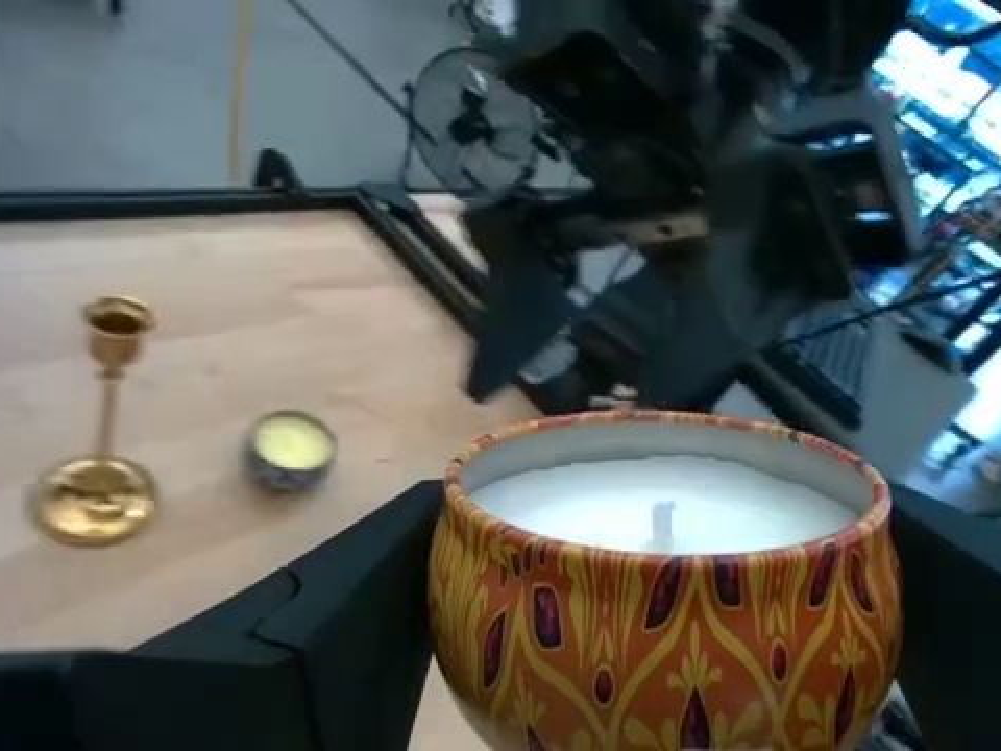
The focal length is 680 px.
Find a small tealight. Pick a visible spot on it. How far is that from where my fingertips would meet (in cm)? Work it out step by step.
Where the fingertips would meet: pixel (639, 500), depth: about 11.0 cm
Small tealight: pixel (290, 443), depth: about 49.6 cm
Forward = object depth - fingertip depth = 49.6 - 11.0 = 38.6 cm
Right of the fingertips: about -22.1 cm
Down from the fingertips: about 2.6 cm
Total distance = sqrt(forward^2 + right^2 + down^2) = sqrt(38.6^2 + (-22.1)^2 + 2.6^2) = 44.6 cm
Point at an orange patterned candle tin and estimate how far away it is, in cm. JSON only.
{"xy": [664, 564], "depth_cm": 6.4}
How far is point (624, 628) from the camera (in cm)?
6.3
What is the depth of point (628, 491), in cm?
10.0
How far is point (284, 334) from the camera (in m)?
0.615
